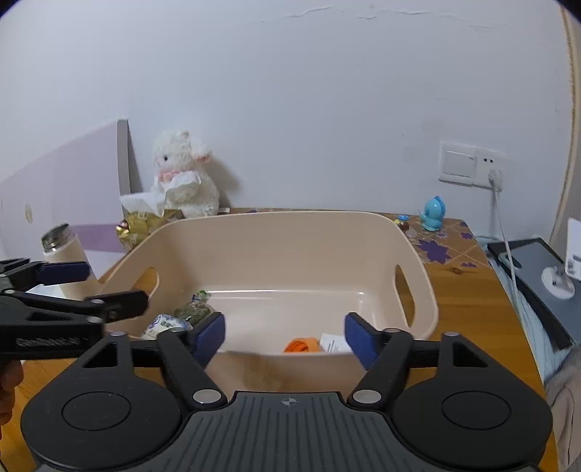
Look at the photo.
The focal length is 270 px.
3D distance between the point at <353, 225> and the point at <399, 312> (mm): 119
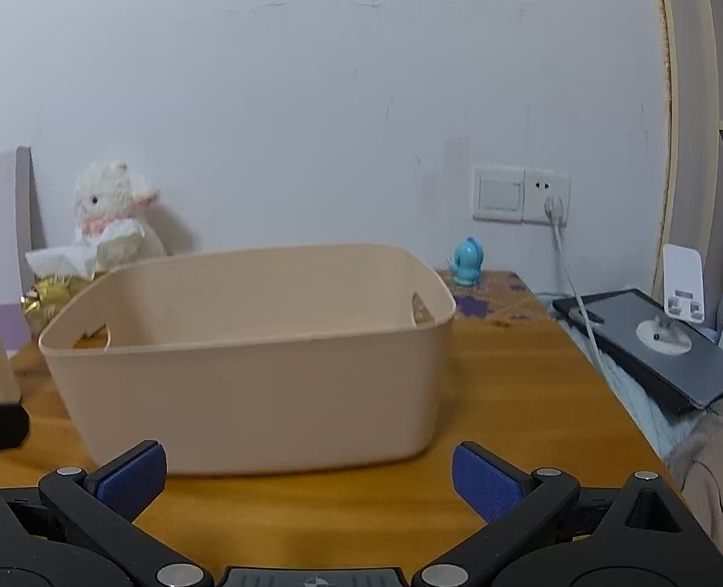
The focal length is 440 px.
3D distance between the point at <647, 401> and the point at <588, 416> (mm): 216
